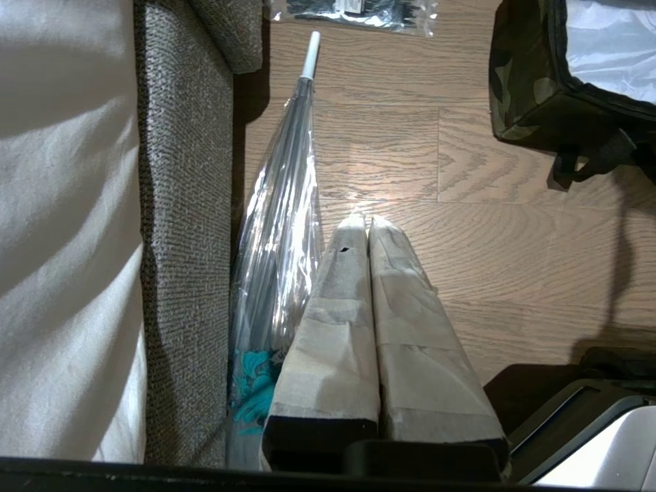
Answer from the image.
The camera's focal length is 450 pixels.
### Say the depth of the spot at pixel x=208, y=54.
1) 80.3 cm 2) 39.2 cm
2) 39.2 cm

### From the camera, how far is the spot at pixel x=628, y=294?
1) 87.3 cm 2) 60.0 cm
2) 60.0 cm

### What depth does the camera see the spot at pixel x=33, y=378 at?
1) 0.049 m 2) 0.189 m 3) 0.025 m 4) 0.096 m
2) 0.189 m

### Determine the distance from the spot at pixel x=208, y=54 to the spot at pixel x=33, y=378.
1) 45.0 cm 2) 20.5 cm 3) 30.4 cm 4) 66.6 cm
3) 30.4 cm

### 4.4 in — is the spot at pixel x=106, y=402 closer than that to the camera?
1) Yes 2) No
2) No

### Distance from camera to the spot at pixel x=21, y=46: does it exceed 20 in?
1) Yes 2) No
2) No

